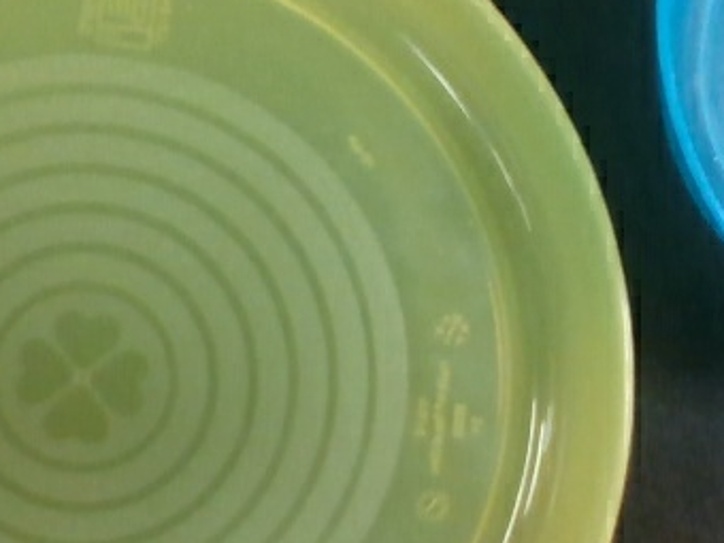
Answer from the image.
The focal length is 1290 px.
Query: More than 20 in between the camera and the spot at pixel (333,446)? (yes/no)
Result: no
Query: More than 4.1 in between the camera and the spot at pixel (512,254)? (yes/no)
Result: yes
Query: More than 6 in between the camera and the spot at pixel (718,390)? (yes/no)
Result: yes
